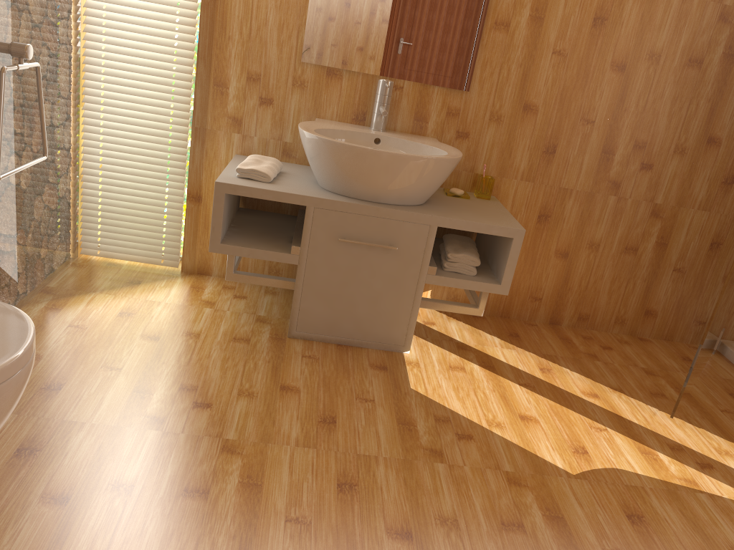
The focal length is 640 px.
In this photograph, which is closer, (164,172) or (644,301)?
(164,172)

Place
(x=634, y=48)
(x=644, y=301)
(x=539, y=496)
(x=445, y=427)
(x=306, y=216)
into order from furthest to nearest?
1. (x=644, y=301)
2. (x=634, y=48)
3. (x=306, y=216)
4. (x=445, y=427)
5. (x=539, y=496)

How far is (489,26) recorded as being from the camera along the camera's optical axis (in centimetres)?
254

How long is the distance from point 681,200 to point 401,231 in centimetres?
140

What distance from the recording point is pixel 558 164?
109 inches

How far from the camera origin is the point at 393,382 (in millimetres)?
2284

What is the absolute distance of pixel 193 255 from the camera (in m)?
2.84

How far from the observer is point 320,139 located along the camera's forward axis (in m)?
2.23

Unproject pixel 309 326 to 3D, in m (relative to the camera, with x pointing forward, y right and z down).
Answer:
(2.45, -0.22, 0.20)

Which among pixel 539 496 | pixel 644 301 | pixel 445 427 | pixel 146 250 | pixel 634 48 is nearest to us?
pixel 539 496

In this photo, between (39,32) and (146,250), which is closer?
(39,32)

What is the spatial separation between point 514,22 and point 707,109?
925 millimetres

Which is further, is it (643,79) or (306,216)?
(643,79)

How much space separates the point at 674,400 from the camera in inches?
99.6

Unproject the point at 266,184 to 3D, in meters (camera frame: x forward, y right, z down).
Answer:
(2.31, -0.37, -0.33)

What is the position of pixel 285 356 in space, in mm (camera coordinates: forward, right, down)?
(2323, -297, 297)

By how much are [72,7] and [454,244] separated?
5.58ft

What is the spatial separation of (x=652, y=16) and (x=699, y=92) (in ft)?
1.28

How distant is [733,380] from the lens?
281 cm

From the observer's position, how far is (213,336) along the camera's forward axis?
2.37 metres

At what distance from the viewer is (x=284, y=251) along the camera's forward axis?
7.70 feet

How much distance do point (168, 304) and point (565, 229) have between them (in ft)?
5.77

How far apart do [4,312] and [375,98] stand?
5.77 feet
